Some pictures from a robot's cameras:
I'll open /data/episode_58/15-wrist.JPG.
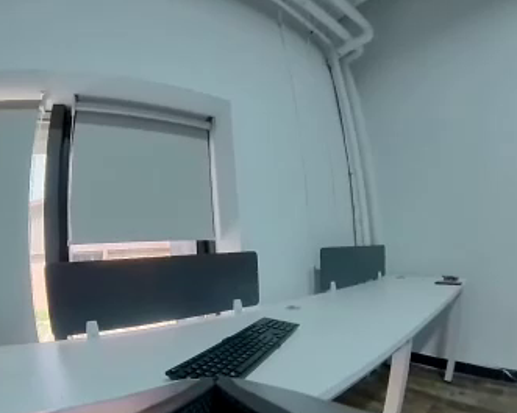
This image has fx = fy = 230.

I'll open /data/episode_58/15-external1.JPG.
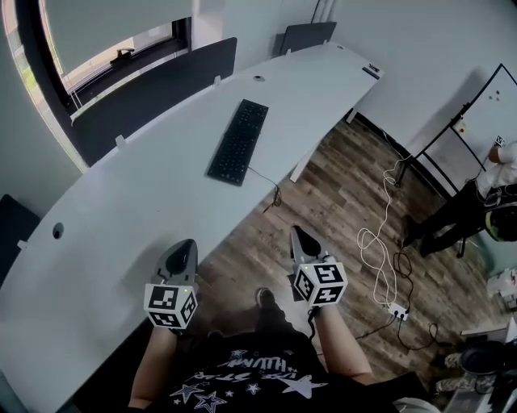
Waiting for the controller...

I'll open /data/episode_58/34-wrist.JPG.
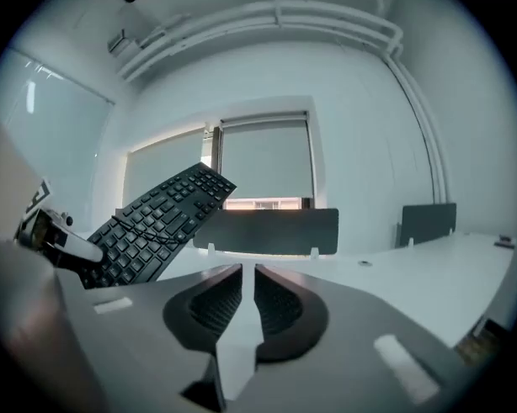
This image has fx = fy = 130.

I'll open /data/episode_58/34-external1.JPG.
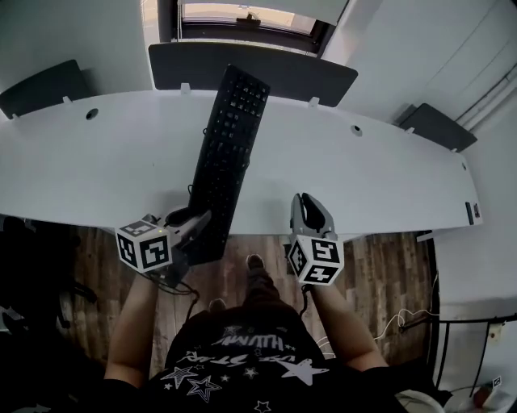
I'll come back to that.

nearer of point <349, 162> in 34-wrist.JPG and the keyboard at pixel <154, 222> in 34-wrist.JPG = keyboard at pixel <154, 222> in 34-wrist.JPG
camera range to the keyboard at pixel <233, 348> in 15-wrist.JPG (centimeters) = 46.9
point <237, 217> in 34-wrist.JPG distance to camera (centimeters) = 63.4
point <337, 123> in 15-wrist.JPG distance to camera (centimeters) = 184.9
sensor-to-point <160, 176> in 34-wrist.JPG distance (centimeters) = 96.4
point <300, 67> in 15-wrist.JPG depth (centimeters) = 170.0
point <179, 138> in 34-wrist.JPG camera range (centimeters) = 94.7
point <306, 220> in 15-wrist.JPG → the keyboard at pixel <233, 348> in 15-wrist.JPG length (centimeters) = 98.3
